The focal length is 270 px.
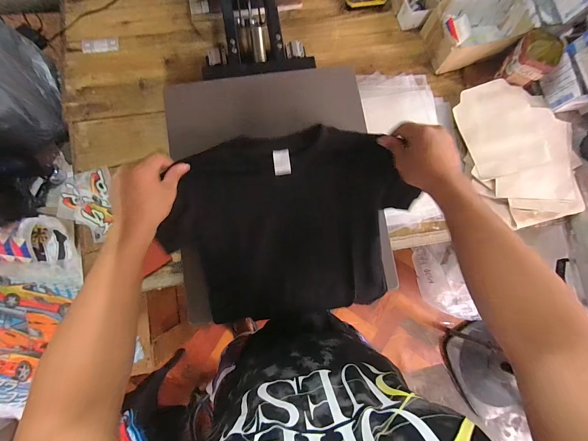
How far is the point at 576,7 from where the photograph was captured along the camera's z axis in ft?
2.071

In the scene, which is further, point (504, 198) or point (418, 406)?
point (504, 198)

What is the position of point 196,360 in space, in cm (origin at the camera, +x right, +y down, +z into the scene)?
(-45.7, 65.7, 126.4)

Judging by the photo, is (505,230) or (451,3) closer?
(505,230)

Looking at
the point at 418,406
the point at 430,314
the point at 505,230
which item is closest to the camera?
the point at 418,406

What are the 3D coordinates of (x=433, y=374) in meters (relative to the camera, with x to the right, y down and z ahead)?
(0.683, 0.755, 1.345)

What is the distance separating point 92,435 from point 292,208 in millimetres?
364

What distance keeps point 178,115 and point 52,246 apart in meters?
0.480

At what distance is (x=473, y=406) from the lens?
4.334 ft

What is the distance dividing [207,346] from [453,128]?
1.303m

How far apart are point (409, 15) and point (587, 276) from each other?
798mm

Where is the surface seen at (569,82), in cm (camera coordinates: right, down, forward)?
(65.1, -32.5, 66.6)

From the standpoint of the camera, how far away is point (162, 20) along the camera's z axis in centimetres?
71.0

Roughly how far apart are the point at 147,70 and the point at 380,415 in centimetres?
82.3

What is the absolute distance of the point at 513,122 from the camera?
68.0cm

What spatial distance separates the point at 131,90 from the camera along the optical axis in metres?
0.659

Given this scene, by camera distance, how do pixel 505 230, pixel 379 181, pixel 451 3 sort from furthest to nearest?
1. pixel 451 3
2. pixel 379 181
3. pixel 505 230

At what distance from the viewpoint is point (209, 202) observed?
1.462ft

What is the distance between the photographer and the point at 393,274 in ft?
1.668

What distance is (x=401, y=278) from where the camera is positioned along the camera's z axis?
1376 millimetres

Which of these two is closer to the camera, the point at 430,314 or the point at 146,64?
the point at 146,64

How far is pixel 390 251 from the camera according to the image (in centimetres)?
50.7

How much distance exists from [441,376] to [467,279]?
51.24 inches
